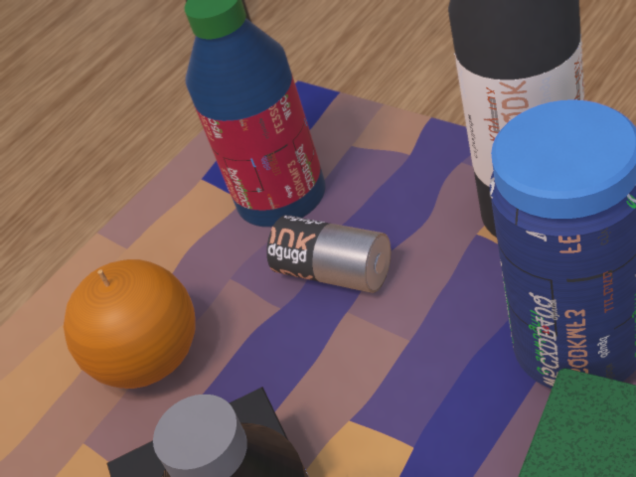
[request] Depth of the point at (444, 441) from the viewer?
Options: 200 mm | 464 mm | 708 mm | 304 mm
[reply] 464 mm
[request] Relative to the camera, is the point at (392, 86) farther off than the bottle at (251, 114)?
Options: No | Yes
[reply] Yes
[request] How much distance separates the camera from the battery at (329, 253)?
Options: 2532 mm | 1153 mm | 525 mm
[reply] 525 mm
[request] Is it more than 200 mm from the camera to the jar at (568, 238)?
Options: No | Yes
[reply] Yes
